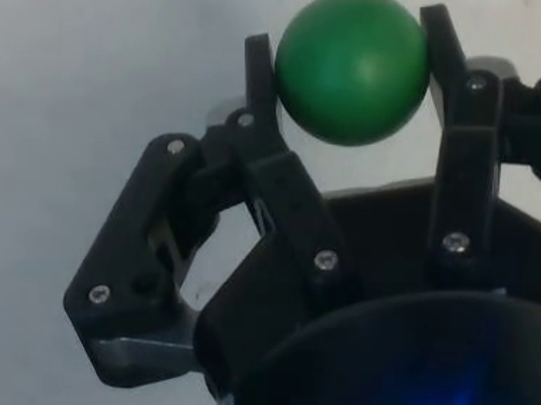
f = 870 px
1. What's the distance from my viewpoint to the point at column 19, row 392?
approx. 51.8cm
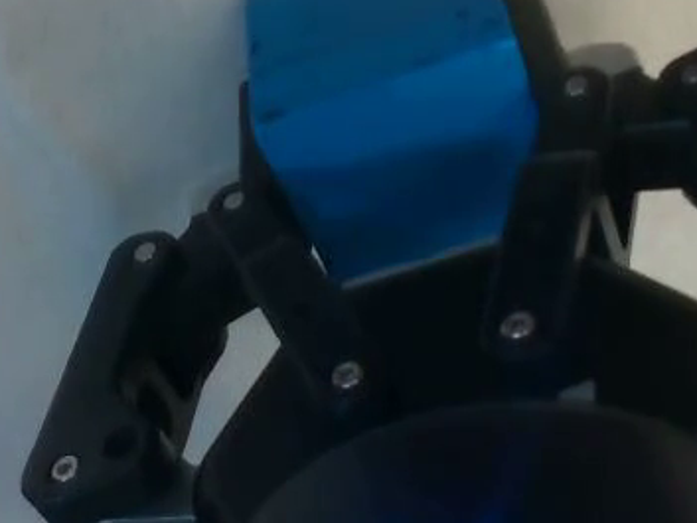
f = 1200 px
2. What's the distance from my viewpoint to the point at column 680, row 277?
approx. 32.9cm
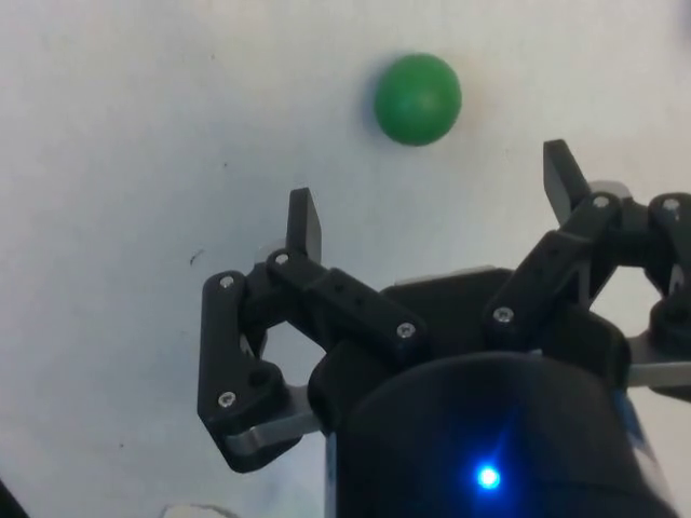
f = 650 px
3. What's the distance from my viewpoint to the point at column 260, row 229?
approx. 39.1cm
